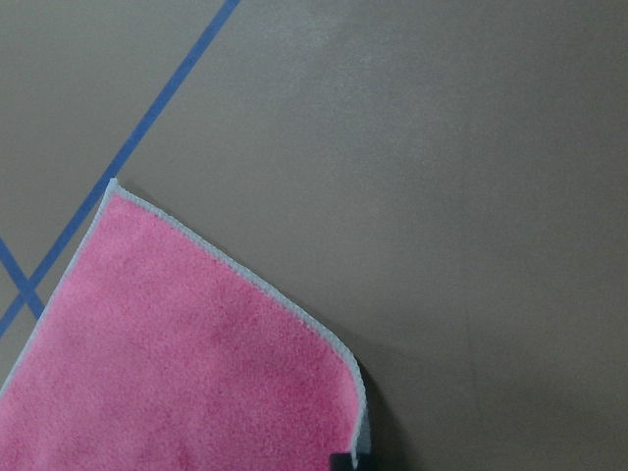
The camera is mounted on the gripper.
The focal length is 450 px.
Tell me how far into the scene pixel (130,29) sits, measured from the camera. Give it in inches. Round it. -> 12 in, roughly.
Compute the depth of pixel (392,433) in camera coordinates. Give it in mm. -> Approximately 194 mm.
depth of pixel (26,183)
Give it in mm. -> It's 328 mm away.
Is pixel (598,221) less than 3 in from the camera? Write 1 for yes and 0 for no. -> 0
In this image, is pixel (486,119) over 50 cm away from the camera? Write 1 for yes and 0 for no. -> 0
